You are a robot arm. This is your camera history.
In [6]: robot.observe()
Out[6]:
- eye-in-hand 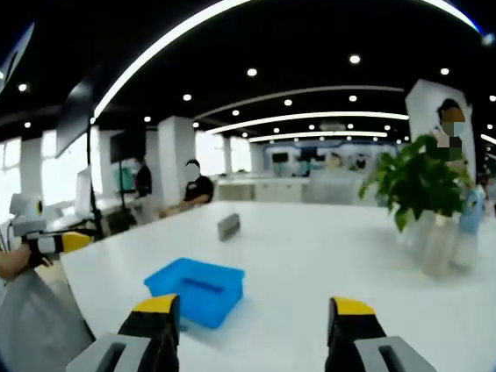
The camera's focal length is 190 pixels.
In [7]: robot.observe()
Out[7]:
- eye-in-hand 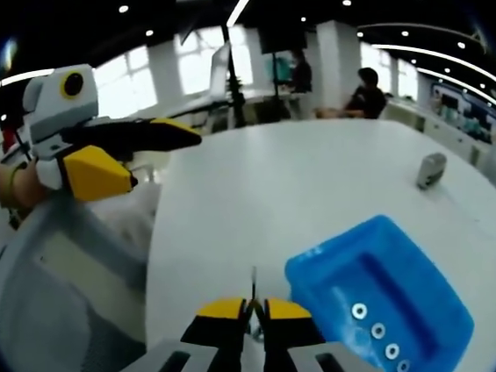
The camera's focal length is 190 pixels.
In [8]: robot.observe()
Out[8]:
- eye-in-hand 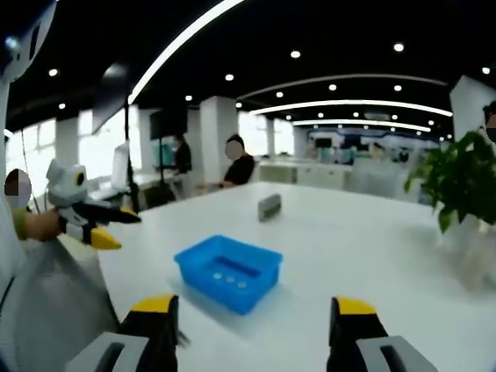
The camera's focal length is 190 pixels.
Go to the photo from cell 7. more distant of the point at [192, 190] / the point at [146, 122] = point at [192, 190]
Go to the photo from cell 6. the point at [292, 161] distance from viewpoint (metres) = 5.6
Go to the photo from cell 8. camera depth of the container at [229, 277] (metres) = 0.3
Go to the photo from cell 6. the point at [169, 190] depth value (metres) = 4.0
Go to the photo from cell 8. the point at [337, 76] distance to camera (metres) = 3.1
